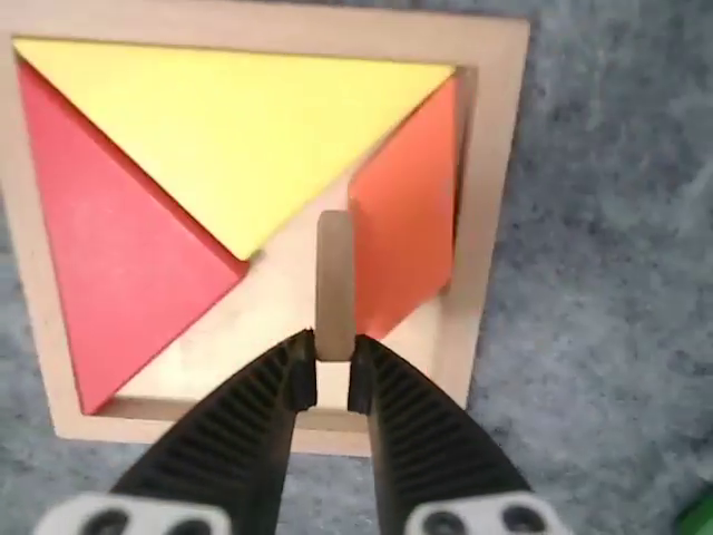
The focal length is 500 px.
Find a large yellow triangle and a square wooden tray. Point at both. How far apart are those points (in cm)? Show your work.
Large yellow triangle: pixel (233, 122), depth: about 11.9 cm
Square wooden tray: pixel (490, 168), depth: about 12.1 cm
Difference across the image: about 6.2 cm
Depth difference = 12.1 - 11.9 = 0.2 cm
Straight-line distance = sqrt(difference across the image^2 + depth difference^2) = sqrt(6.2^2 + 0.2^2) = 6.2 cm
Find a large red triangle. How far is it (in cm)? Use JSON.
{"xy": [113, 245], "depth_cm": 13.1}
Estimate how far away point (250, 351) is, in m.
0.150
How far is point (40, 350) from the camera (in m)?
0.146
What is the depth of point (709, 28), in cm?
11.4
